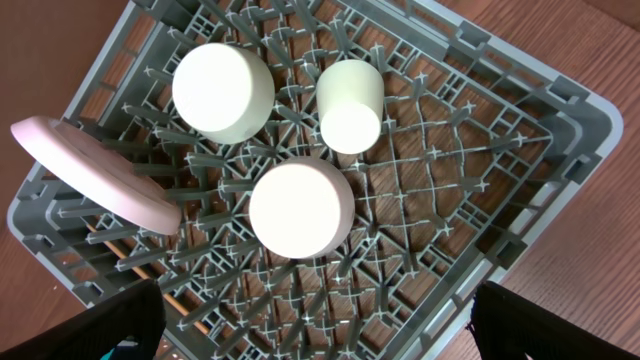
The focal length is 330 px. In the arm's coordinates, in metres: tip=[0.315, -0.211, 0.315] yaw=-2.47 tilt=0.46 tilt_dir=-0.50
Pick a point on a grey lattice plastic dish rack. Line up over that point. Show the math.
Grey lattice plastic dish rack: at (287, 306)
Where the gripper would land: (366, 206)
Gap right in the picture ≈ -0.101 m
Gap up in the picture ≈ -0.133 m
Picture right, in the arm's axes = (cos(yaw), sin(yaw)) = (cos(-2.47), sin(-2.47)) = (-0.783, -0.622)
Picture up, in the arm's axes = (-sin(yaw), cos(yaw)) = (0.622, -0.783)
Move = gap right × picture right + gap up × picture up = -0.101 × (-0.783, -0.622) + (-0.133) × (0.622, -0.783) = (-0.004, 0.167) m
Goal = tip + move = (0.315, -0.211) + (-0.004, 0.167) = (0.311, -0.044) m
Distance to move = √((-0.004)² + 0.167²) = 0.167 m
Lined up before the move (within 0.02 m)? 0.167 ≥ 0.02, so no
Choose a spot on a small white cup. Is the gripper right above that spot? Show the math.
Small white cup: at (223, 89)
Where the gripper would land: (366, 206)
Gap right in the picture ≈ -0.153 m
Gap up in the picture ≈ 0.131 m
Picture right, in the arm's axes = (cos(yaw), sin(yaw)) = (cos(-2.47), sin(-2.47)) = (-0.783, -0.622)
Picture up, in the arm's axes = (-sin(yaw), cos(yaw)) = (0.622, -0.783)
Move = gap right × picture right + gap up × picture up = -0.153 × (-0.783, -0.622) + 0.131 × (0.622, -0.783) = (0.201, -0.007) m
Goal = tip + move = (0.315, -0.211) + (0.201, -0.007) = (0.516, -0.218) m
Distance to move = √(0.201² + (-0.007)²) = 0.201 m
Lined up (within 0.02 m)? 0.201 ≥ 0.02, so no
